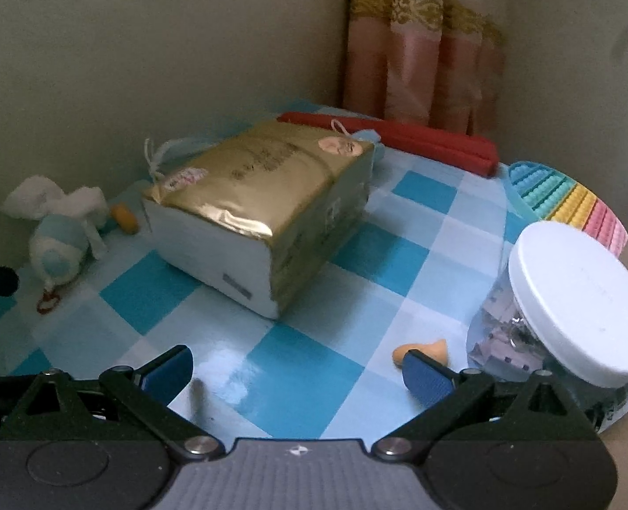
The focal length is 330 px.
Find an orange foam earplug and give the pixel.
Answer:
(427, 350)

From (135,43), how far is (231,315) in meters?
0.254

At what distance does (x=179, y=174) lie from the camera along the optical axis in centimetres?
17.2

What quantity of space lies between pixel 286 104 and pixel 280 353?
0.400 meters

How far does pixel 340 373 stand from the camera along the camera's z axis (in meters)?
0.153

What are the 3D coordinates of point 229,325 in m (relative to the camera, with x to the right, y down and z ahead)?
(-0.046, 0.038, 0.171)

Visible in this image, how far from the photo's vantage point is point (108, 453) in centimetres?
4.4

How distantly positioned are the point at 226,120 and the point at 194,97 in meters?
0.062

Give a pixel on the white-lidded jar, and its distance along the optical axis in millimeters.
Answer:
[573,320], 98 millimeters

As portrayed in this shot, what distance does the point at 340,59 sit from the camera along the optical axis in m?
0.522

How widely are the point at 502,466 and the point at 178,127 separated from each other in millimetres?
362

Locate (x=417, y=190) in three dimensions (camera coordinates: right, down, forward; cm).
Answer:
(9.5, -6.0, 28.8)

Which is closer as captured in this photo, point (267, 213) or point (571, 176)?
point (267, 213)

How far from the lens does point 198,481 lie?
43 mm

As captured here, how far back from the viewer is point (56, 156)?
0.199 metres

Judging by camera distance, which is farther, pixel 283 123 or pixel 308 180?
pixel 283 123

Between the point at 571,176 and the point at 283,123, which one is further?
the point at 571,176

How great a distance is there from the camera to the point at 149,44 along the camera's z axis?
0.742 ft

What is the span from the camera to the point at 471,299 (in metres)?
0.193
